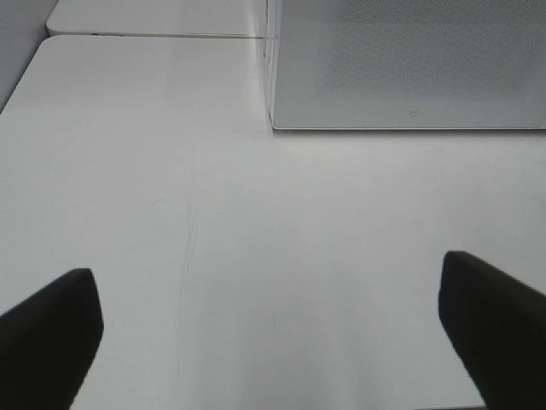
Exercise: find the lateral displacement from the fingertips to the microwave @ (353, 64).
Right: 96mm.

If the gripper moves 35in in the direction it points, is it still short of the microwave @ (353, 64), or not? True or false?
False.

